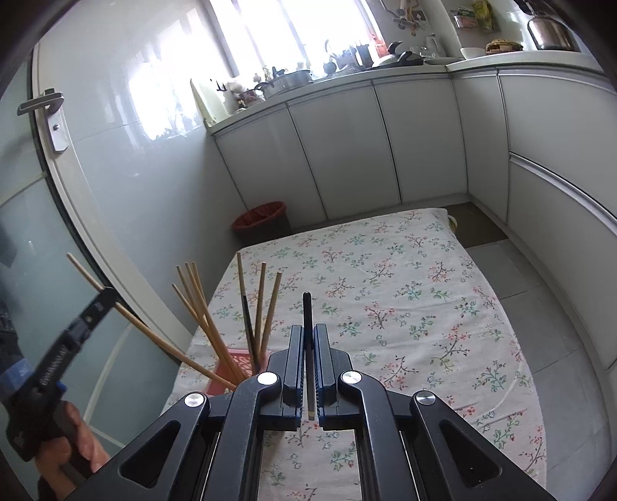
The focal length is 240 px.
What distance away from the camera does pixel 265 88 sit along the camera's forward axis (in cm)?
85.0

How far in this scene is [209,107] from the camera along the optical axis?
0.907m

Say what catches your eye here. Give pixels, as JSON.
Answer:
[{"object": "black chopstick", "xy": [307, 308]}]

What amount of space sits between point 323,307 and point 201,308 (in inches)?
9.28

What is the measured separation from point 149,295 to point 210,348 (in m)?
0.183

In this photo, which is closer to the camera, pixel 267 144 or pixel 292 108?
pixel 292 108

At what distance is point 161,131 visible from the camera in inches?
24.81

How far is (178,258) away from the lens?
2.257 ft

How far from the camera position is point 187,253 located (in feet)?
2.402

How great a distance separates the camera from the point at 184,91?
2.443ft

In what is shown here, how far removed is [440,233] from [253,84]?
5.136 ft

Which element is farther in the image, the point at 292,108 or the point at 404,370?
the point at 292,108

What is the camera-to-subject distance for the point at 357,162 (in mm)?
1021

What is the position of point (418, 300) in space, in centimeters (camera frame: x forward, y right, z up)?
(37.2, 18.5, -5.0)

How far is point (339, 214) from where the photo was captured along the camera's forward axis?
1.196 metres

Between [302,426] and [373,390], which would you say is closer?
[373,390]

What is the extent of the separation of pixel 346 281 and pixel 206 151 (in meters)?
0.898

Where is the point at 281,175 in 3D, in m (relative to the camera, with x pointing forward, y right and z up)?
(1.090, -0.140, 0.466)
